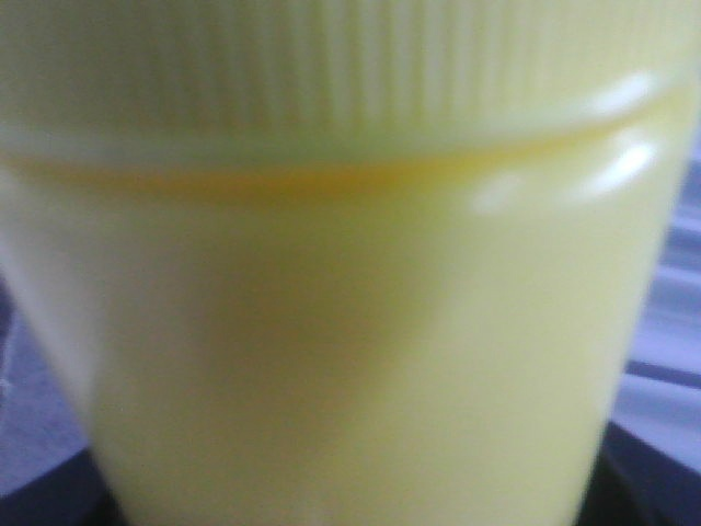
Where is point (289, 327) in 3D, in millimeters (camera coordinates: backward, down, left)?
(-107, 15, 11)

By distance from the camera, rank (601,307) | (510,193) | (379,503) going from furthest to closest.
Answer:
(601,307)
(510,193)
(379,503)

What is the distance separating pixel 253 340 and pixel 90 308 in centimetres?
4.0

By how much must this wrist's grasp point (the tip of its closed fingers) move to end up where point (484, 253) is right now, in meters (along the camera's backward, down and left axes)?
(-0.009, -0.031, -0.029)

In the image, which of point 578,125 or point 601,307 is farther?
point 601,307

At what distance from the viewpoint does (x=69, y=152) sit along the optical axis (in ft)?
0.33

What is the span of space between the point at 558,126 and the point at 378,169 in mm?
78

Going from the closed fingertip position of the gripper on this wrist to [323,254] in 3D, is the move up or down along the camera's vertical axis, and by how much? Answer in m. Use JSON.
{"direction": "up", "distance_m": 0.031}

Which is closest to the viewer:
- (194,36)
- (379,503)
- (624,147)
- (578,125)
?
(194,36)

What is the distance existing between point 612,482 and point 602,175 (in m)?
0.15

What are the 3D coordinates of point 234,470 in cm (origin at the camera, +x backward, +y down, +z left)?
(-7.3, 3.0, 1.5)

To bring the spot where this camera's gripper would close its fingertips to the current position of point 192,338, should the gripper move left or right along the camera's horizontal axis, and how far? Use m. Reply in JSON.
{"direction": "left", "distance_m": 0.034}

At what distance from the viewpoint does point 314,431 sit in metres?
0.10

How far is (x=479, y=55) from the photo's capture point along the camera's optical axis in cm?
12.3

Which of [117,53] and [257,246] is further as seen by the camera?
[257,246]

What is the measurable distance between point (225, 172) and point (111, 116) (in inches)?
1.28

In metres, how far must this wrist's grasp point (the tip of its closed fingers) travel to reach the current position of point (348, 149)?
0.05

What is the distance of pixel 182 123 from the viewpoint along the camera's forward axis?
0.223 feet

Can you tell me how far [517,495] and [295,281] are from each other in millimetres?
59

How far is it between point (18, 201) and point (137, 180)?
0.04 metres

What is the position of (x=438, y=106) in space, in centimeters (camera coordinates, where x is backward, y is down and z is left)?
(-12.5, -3.3, -2.1)

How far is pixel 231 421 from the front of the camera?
0.343 ft

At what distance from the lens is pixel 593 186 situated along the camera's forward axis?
0.21 metres

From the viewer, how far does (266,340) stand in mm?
106

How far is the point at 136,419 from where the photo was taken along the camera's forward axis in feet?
0.36

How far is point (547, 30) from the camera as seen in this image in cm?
13.3
